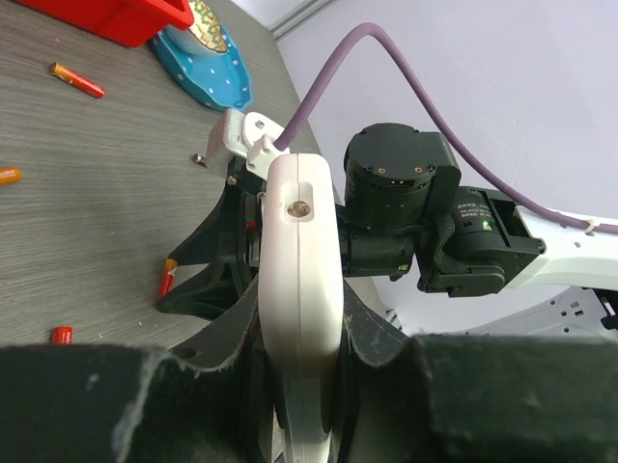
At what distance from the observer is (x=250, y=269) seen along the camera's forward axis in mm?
256

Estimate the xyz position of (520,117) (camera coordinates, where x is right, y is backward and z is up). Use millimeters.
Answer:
(412, -733, 227)

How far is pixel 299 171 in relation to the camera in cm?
10.2

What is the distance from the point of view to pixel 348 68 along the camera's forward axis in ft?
2.811

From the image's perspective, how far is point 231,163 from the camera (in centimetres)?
21.7

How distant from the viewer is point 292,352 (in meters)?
0.083

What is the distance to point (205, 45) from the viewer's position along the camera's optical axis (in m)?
0.469

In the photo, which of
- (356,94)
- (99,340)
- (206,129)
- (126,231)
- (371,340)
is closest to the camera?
(371,340)

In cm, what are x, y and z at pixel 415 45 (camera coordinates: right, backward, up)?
(22.4, -79.6, 39.8)

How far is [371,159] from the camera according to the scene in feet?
0.737

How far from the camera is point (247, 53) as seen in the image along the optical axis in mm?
706

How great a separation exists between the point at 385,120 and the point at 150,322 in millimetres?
686

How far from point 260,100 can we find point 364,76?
293 mm

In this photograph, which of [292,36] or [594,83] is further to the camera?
[292,36]

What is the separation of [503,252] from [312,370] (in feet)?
0.743

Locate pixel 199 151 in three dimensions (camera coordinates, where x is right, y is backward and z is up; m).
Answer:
(-0.133, -0.455, 0.098)

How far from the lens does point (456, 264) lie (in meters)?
0.270

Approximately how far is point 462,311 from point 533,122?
1.337ft

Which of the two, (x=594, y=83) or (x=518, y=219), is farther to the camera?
(x=594, y=83)

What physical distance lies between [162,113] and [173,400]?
440 mm

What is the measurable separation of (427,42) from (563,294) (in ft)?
1.941

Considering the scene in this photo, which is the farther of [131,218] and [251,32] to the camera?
[251,32]

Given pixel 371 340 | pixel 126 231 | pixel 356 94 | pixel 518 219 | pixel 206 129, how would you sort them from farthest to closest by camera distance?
pixel 356 94 > pixel 206 129 > pixel 126 231 > pixel 518 219 > pixel 371 340
